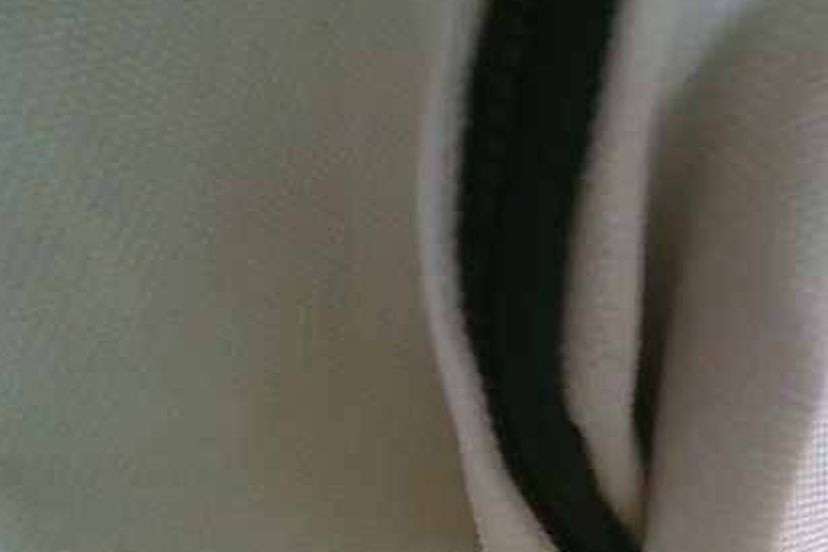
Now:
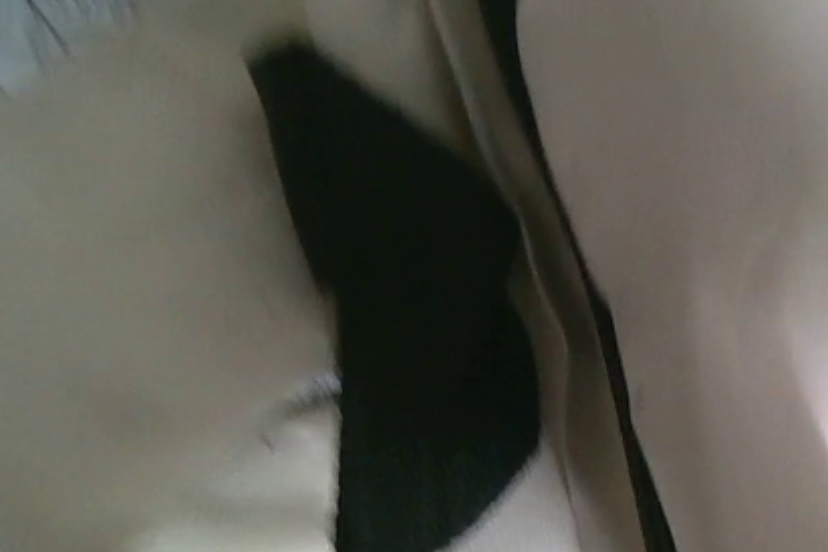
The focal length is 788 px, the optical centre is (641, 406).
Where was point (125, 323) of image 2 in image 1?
out of view
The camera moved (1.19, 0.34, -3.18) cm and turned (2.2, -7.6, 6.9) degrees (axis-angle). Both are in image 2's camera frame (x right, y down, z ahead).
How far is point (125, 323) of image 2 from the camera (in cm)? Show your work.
In image 1: out of view, so can't triangulate
Depth: about 11.9 cm
